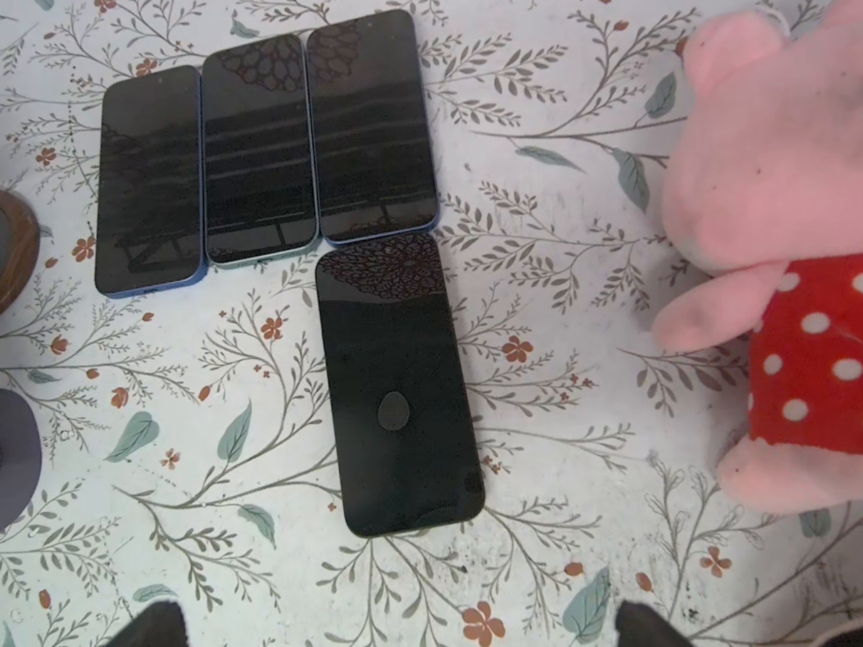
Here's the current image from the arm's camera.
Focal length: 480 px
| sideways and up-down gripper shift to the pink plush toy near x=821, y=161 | right: 16 centimeters / up: 7 centimeters |
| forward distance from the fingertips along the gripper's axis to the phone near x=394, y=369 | 16 centimeters |
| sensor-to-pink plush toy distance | 18 centimeters |
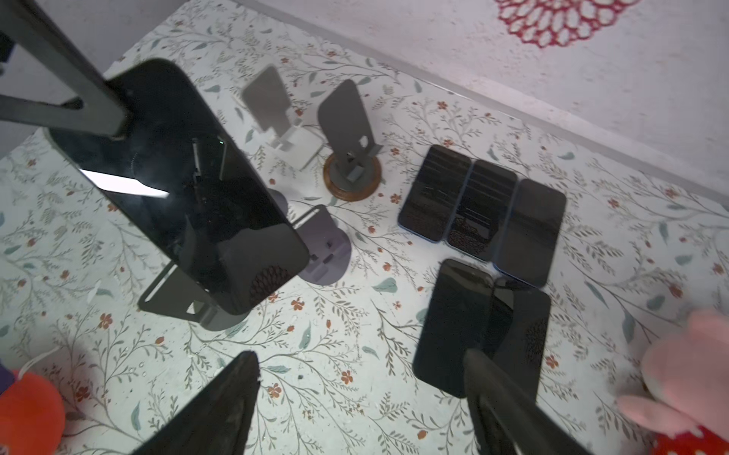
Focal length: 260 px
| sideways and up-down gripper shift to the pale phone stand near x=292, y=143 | left: 11 centimeters / up: 0 centimeters |
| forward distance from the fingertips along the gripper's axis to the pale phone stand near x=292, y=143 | 37 centimeters |
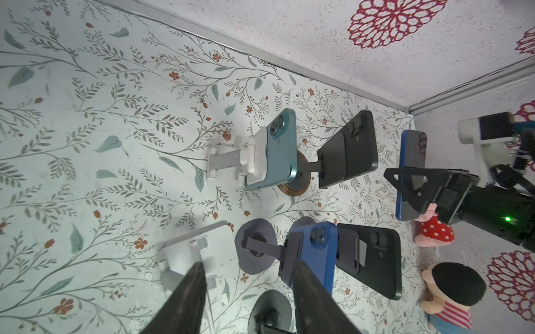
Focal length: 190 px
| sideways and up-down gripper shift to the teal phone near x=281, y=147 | right: 3 centimeters / up: 2 centimeters |
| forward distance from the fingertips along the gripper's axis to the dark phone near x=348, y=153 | 17 centimeters |
